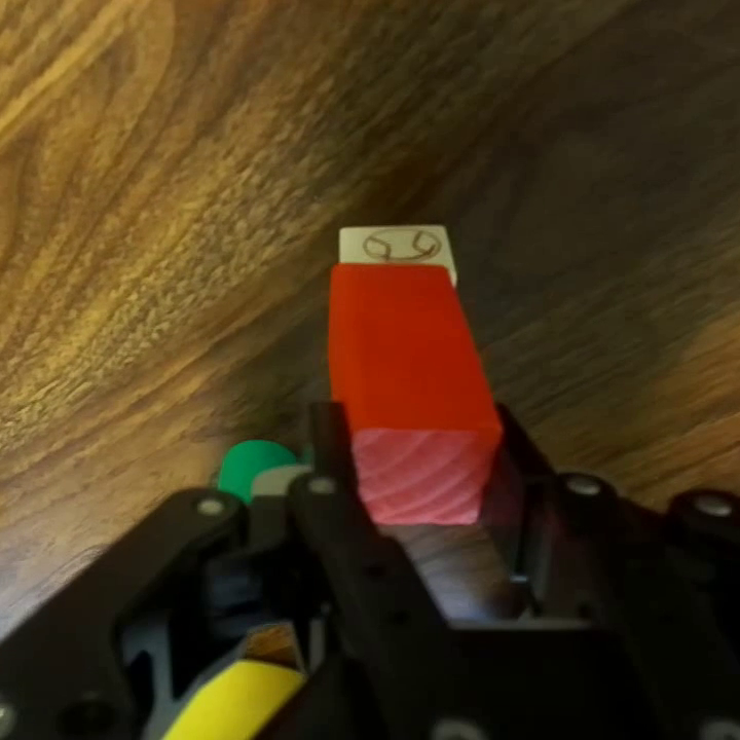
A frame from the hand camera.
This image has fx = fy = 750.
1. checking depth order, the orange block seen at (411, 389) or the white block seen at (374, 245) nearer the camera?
Looks like the orange block.
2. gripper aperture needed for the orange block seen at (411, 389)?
Around 3.0 cm, I'd say.
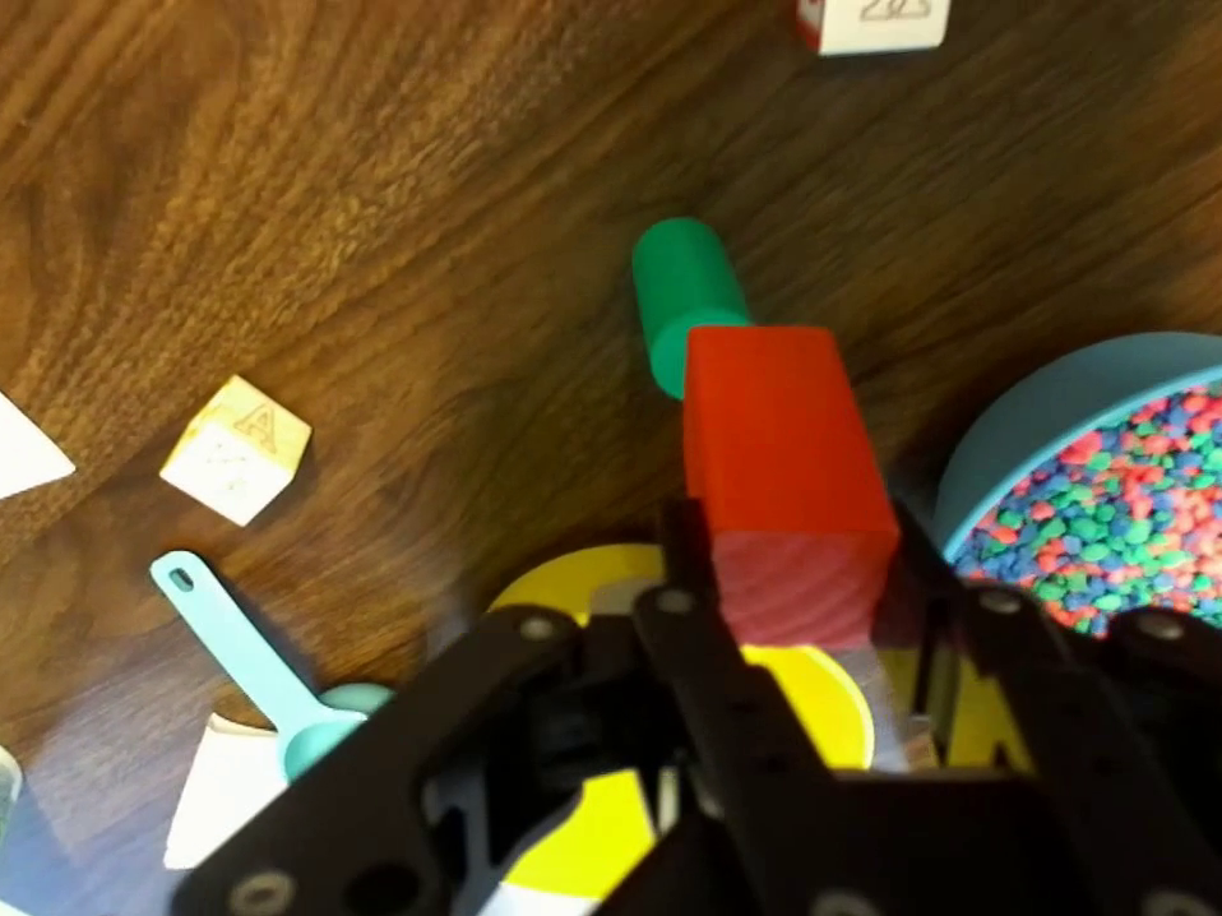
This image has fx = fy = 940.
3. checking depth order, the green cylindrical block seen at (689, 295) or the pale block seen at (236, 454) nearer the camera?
Looks like the green cylindrical block.
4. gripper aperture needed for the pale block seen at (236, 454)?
Around 3.5 cm, I'd say.
